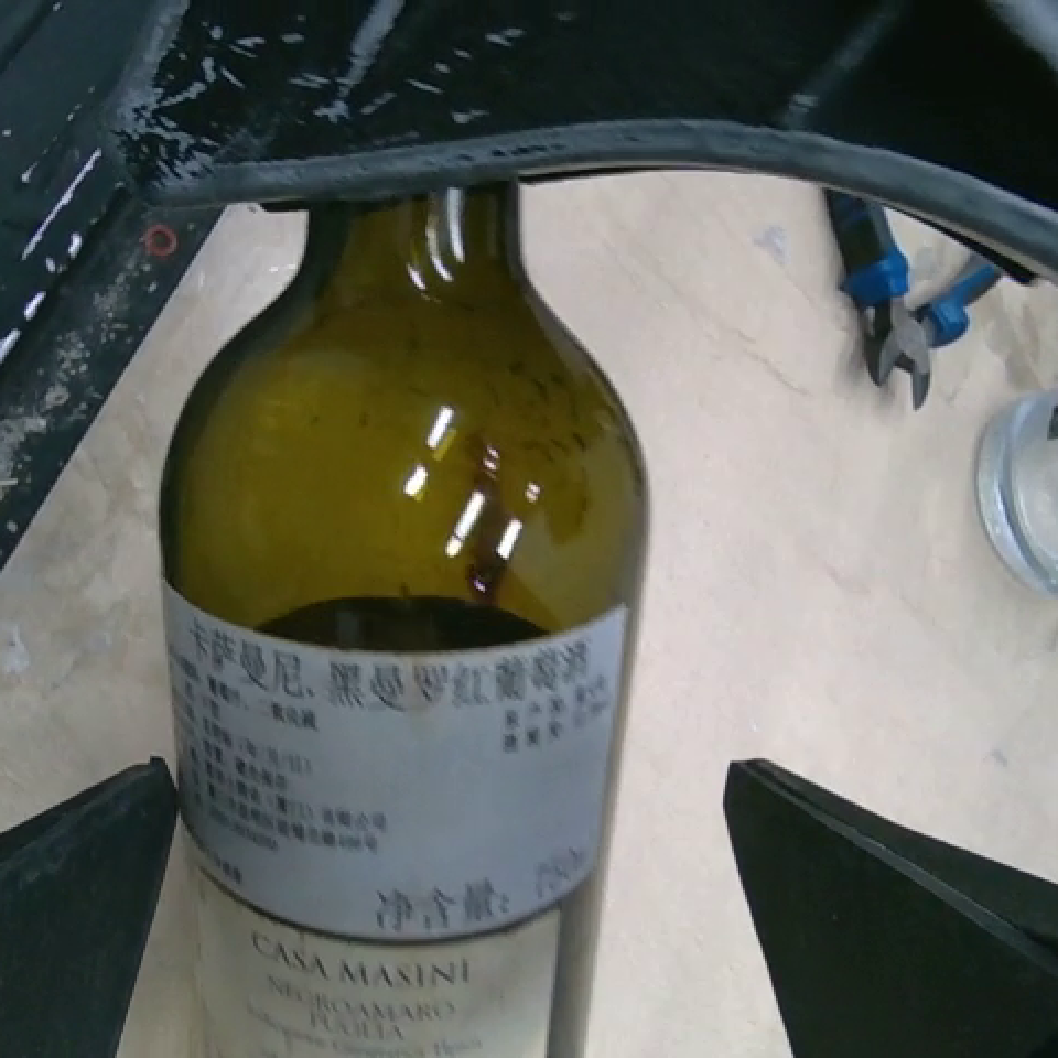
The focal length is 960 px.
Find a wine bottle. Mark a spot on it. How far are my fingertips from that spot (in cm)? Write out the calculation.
Where the fingertips would meet: at (449, 776), depth ≈ 14.6 cm
Wine bottle: at (404, 490), depth ≈ 11.6 cm
Forward = object depth - fingertip depth = 11.6 - 14.6 = -3.0 cm
Right of the fingertips ≈ -0.5 cm
Down from the fingertips ≈ -4.2 cm
Distance = √(forward² + right² + down²) = √((-3.0)² + (-0.5)² + (-4.2)²) = 5.2 cm
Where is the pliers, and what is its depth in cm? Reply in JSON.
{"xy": [904, 331], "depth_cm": 38.3}
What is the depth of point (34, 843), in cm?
9.9
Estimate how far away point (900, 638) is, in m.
0.382
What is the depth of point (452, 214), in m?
0.120
